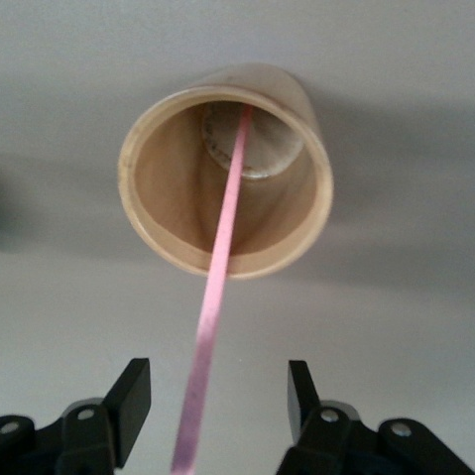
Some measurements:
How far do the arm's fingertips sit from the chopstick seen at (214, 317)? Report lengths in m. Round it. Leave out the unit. 0.03
